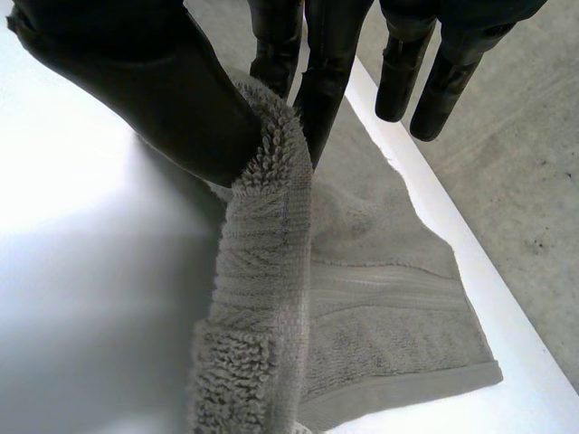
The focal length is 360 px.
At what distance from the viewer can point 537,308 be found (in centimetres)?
57.3

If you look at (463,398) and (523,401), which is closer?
(463,398)

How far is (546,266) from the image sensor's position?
1.865 ft

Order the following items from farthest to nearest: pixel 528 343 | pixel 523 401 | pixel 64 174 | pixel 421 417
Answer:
pixel 528 343 → pixel 523 401 → pixel 421 417 → pixel 64 174

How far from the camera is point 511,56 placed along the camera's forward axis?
622 millimetres

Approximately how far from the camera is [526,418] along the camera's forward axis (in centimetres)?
38.7

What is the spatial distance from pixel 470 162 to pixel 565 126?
148 millimetres

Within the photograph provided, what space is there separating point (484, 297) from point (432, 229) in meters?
0.12

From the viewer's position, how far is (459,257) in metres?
0.52

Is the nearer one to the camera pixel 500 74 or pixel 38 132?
pixel 38 132

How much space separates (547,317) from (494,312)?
14.7 cm

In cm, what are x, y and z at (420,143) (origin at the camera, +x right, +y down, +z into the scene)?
(27.4, -14.5, 72.7)

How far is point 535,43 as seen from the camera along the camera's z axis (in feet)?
1.96

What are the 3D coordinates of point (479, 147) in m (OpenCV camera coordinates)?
(0.355, -0.122, 0.650)

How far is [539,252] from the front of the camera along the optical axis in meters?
0.58

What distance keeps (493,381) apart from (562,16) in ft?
1.92

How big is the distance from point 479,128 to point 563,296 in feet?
1.02

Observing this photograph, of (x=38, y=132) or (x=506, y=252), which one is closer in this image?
(x=38, y=132)

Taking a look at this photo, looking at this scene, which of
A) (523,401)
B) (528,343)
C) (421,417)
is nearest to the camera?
(421,417)

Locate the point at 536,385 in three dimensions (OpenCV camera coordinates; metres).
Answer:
(0.323, 0.221, 0.455)

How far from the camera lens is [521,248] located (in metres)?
0.59

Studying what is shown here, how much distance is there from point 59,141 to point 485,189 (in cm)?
65.5

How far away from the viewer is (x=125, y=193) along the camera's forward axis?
211 mm
